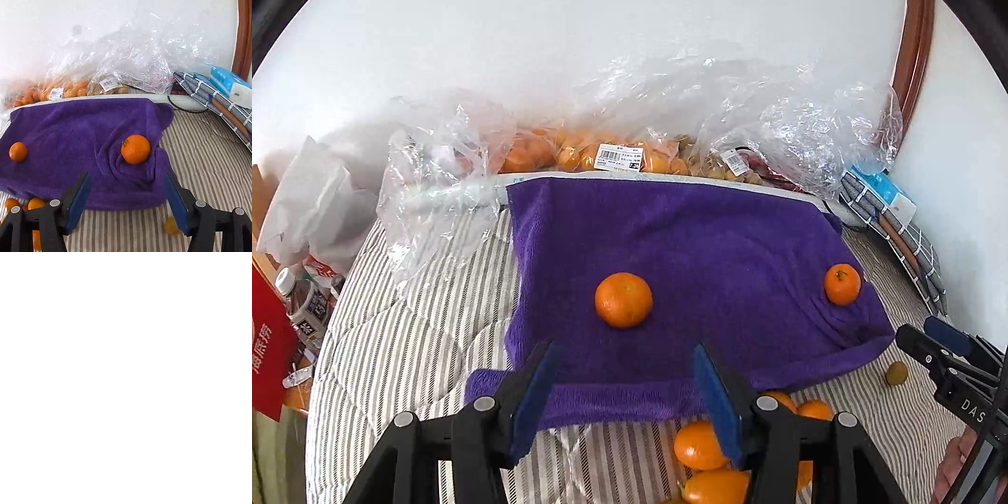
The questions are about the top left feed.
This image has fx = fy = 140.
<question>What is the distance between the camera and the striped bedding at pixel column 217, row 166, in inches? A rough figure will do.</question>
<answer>8 inches</answer>
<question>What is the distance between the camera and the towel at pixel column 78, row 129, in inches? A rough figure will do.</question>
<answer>11 inches</answer>
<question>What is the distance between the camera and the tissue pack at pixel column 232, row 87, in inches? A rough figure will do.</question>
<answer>10 inches</answer>
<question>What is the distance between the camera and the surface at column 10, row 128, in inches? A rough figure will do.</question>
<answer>10 inches</answer>
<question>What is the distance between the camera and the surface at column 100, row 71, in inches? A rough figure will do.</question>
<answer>14 inches</answer>
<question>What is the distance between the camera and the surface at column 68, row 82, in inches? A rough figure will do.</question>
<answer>15 inches</answer>
